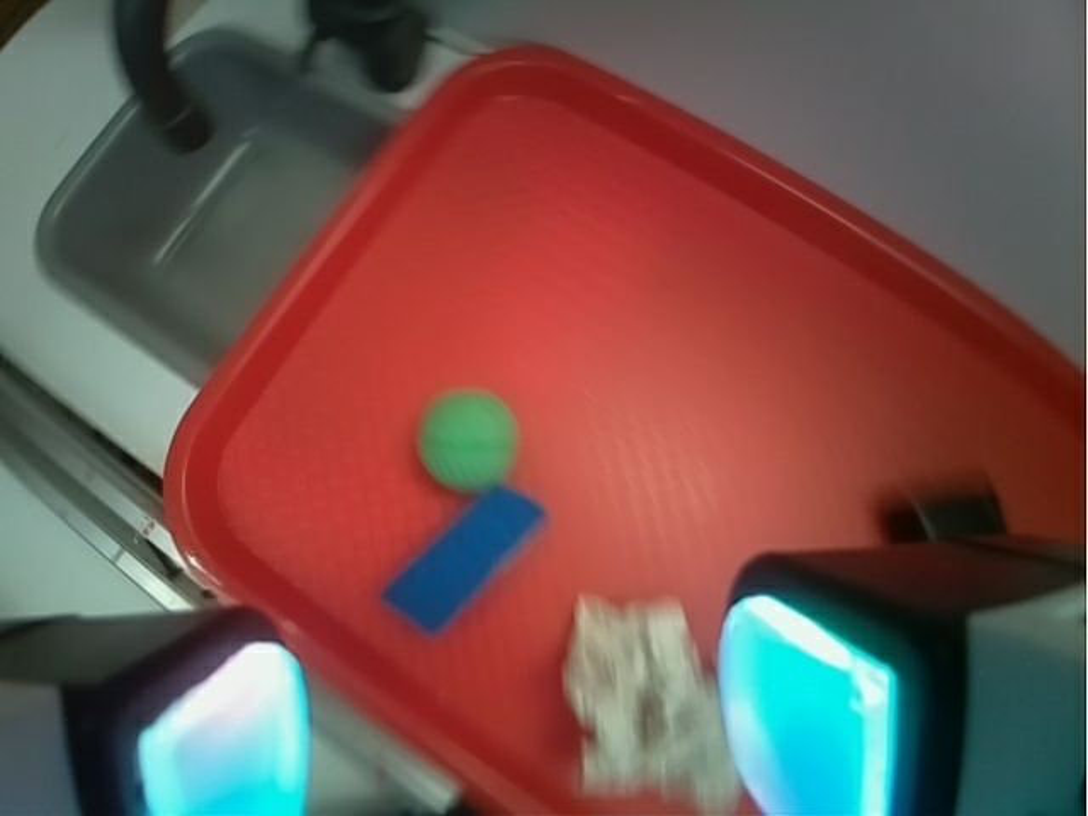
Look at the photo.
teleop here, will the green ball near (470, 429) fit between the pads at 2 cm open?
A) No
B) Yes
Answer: A)
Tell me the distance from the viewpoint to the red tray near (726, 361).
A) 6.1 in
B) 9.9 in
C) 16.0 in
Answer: B)
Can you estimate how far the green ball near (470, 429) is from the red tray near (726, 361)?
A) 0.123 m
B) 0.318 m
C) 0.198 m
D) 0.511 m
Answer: A)
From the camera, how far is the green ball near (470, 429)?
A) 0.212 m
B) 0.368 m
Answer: A)
